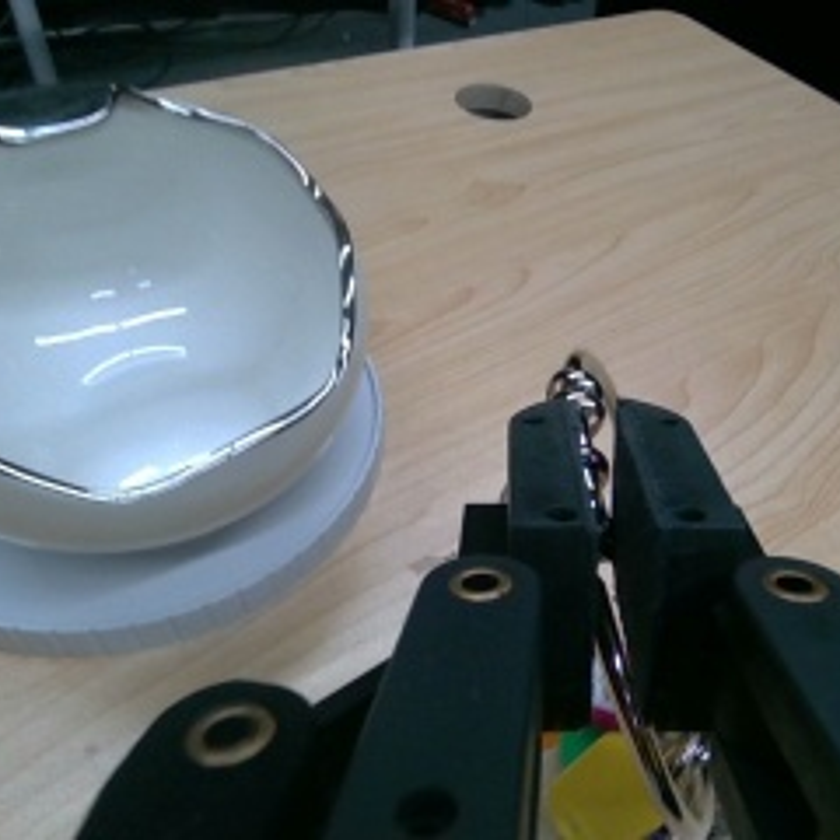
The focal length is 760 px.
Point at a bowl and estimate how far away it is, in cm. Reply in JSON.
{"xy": [82, 313], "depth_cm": 25.9}
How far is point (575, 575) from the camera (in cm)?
8.0
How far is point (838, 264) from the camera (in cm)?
41.9
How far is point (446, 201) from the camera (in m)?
0.404
